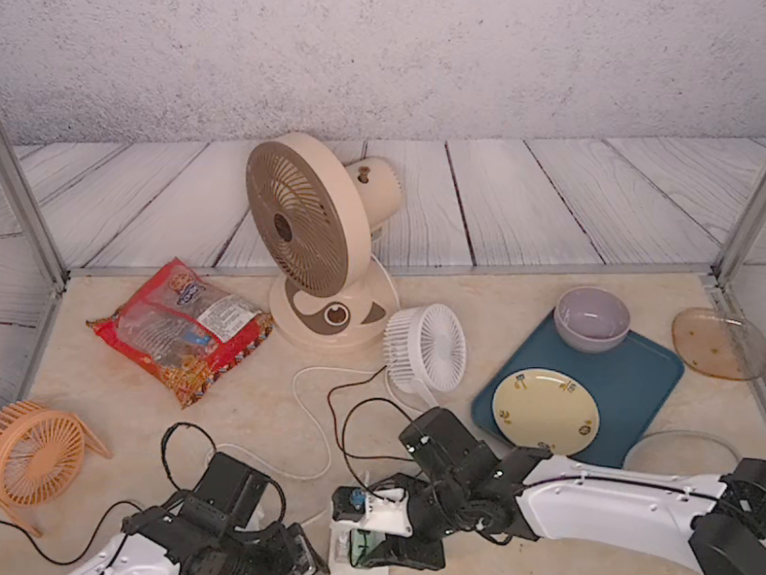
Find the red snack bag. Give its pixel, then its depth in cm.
(185, 328), 107.7 cm
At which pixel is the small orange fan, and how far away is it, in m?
(22, 453), 0.882 m
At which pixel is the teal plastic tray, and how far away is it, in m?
(633, 380), 1.076 m
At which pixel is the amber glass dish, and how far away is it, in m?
(712, 342), 1.138 m
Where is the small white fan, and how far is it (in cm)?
(425, 348), 98.5 cm
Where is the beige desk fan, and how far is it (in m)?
(315, 217), 0.933 m
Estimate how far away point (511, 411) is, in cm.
103.3
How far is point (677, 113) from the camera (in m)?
1.05
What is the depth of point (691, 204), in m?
1.18
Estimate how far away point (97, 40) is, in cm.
95.7
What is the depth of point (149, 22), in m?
0.94
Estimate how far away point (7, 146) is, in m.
1.06
